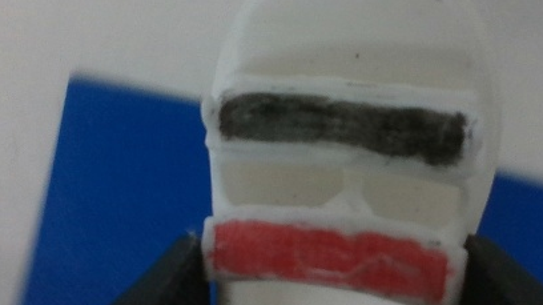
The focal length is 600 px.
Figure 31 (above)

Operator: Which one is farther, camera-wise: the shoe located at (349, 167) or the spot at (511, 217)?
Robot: The spot at (511, 217)
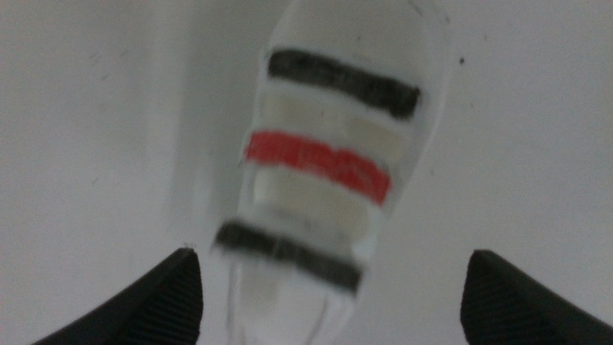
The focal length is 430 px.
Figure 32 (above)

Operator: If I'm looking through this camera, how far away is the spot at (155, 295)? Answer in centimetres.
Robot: 9.1 cm
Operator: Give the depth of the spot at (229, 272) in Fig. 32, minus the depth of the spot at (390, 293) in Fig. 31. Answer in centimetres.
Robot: 8.2 cm
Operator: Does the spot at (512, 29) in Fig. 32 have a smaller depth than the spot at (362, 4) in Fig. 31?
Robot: No
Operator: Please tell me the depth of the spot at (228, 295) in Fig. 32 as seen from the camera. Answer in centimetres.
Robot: 17.8 cm
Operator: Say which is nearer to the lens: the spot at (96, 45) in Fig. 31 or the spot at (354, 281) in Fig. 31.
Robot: The spot at (354, 281) in Fig. 31
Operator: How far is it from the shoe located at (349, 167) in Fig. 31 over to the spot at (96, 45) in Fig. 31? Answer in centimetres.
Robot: 11.9 cm
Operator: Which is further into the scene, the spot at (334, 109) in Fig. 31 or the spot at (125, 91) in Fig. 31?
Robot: The spot at (125, 91) in Fig. 31
